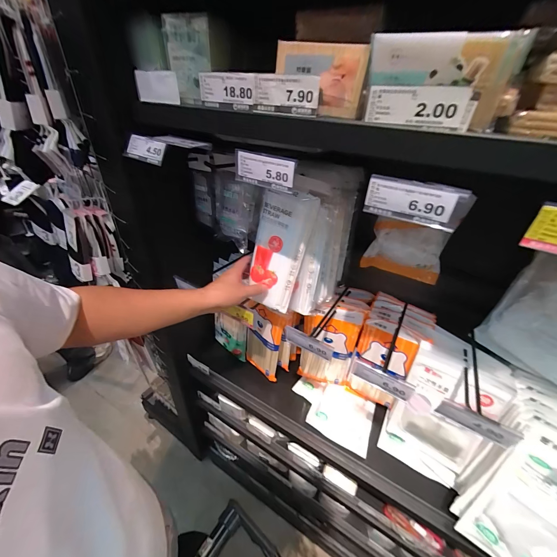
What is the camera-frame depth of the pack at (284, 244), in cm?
52.8
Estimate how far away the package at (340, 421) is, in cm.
71.3
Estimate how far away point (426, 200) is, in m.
0.294
